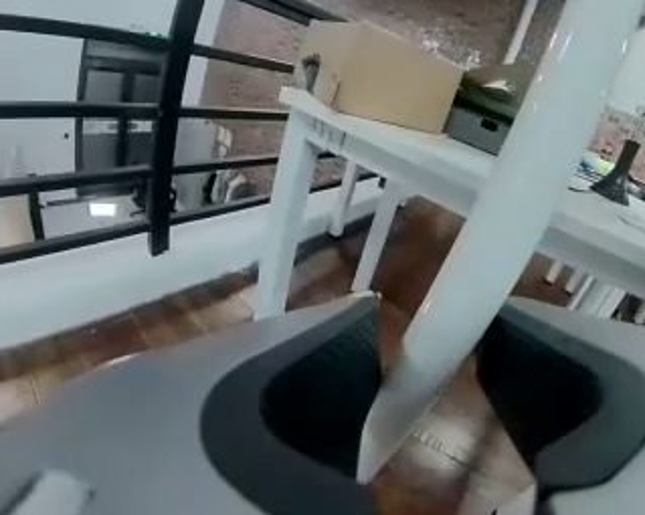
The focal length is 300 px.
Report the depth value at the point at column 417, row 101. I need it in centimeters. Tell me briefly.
Depth: 43.8 centimetres.
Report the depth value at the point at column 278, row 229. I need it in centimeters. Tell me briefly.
Depth: 64.8 centimetres.
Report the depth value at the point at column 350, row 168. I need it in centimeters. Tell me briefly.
Depth: 136.8 centimetres.
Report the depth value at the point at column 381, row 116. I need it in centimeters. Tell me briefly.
Depth: 43.4 centimetres.
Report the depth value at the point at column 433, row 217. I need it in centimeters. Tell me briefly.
Depth: 185.2 centimetres.
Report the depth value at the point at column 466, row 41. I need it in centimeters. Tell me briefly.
Depth: 251.9 centimetres.
